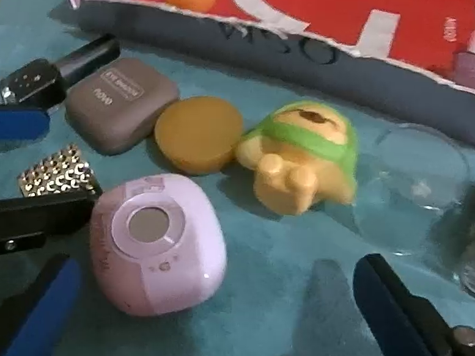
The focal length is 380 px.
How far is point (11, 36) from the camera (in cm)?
26.5
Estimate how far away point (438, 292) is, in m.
0.114
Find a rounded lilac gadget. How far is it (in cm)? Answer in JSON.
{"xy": [158, 240], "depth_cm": 11.4}
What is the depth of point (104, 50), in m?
0.210
